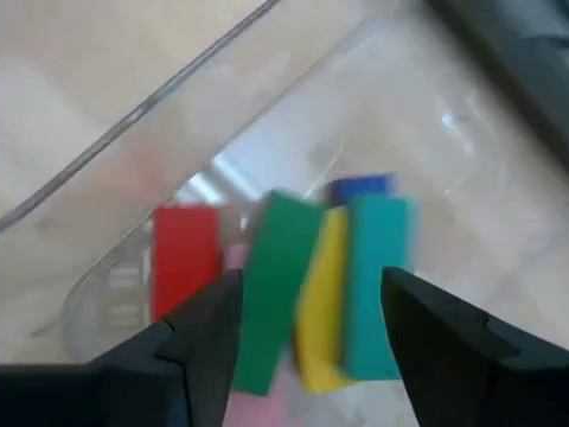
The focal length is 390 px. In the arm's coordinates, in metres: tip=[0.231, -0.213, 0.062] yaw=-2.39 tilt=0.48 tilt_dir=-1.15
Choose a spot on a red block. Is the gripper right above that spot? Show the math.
Red block: at (185, 267)
Going straight down, the gripper lands at: (286, 274)
Error right in the image: about -0.038 m
Error up in the image: about 0.003 m
Image right, in the arm's axes = (cos(yaw), sin(yaw)) = (cos(-2.39), sin(-2.39)) = (-0.731, -0.683)
Image up, in the arm's axes = (-sin(yaw), cos(yaw)) = (0.683, -0.731)
Move = error right * image right + error up * image up = -0.038 * (-0.731, -0.683) + 0.003 * (0.683, -0.731) = (0.030, 0.024) m
New position = tip + move = (0.231, -0.213) + (0.030, 0.024) = (0.261, -0.189) m
Distance to move = sqrt(0.030^2 + 0.024^2) = 0.038 m
Lined up (within 0.02 m)? 0.038 >= 0.02, so no
